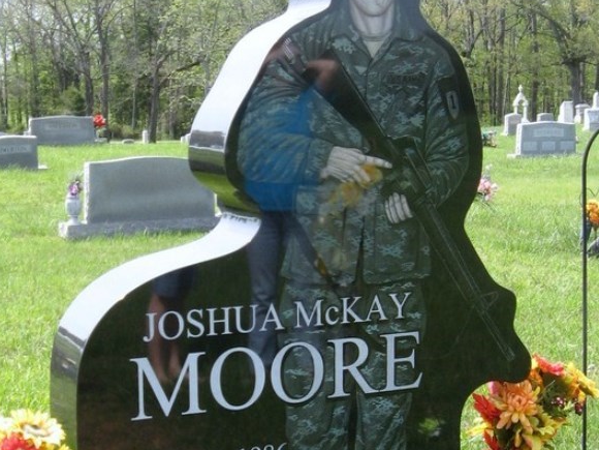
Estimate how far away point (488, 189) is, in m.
12.41
